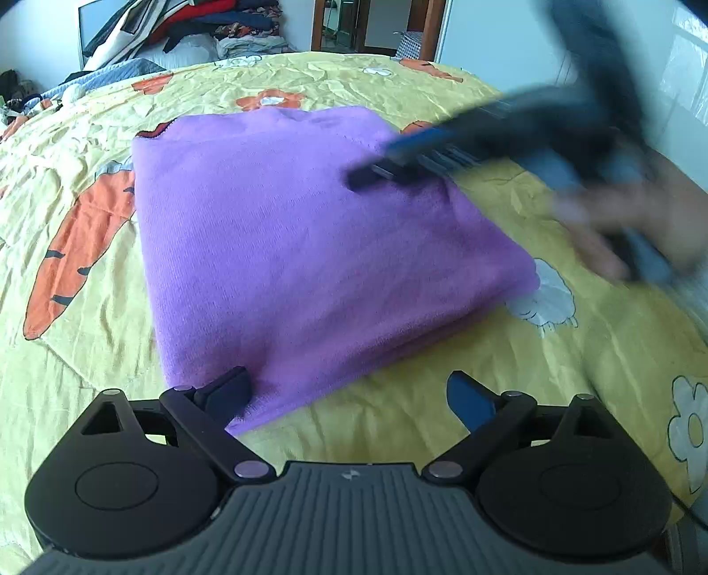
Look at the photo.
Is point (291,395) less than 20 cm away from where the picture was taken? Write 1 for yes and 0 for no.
1
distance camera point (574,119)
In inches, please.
4.1 in
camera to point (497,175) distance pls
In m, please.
0.297 m
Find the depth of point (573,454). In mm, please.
54 mm
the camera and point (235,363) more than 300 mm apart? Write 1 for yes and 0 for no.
0
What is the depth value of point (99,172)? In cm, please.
25.0 cm
